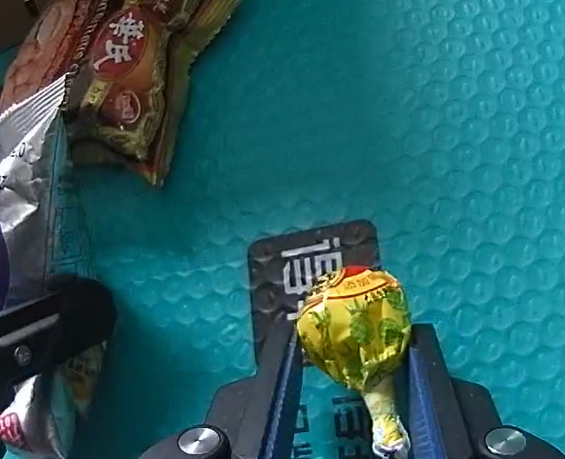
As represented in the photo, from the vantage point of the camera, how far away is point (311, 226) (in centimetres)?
15.0

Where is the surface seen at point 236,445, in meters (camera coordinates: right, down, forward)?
(-0.008, 0.035, 0.080)

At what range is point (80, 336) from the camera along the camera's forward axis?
137 millimetres

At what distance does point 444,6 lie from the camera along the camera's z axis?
0.156m

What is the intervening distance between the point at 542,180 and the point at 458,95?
0.036m

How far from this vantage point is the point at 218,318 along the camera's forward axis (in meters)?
0.151

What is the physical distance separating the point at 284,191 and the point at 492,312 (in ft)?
0.225

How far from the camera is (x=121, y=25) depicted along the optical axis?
6.26 inches

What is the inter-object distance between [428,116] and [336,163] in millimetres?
30

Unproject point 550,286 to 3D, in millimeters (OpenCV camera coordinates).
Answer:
(67, 15, 122)

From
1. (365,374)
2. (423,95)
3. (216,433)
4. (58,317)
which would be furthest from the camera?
(423,95)

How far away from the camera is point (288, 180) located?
157 millimetres

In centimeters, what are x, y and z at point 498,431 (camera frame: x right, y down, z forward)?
(3.5, 3.4, 7.8)

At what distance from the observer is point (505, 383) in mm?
119

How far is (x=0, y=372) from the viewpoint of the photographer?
10.2 cm

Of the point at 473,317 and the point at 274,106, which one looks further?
the point at 274,106

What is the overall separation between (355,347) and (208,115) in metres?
0.100

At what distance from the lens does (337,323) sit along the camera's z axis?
0.108 meters

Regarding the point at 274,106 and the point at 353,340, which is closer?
the point at 353,340

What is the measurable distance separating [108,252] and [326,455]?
9.6 cm

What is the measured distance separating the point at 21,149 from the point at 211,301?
70 mm

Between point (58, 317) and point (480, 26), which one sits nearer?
point (58, 317)

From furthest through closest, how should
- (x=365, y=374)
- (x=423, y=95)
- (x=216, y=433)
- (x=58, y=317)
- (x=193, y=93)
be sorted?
(x=193, y=93), (x=423, y=95), (x=58, y=317), (x=365, y=374), (x=216, y=433)
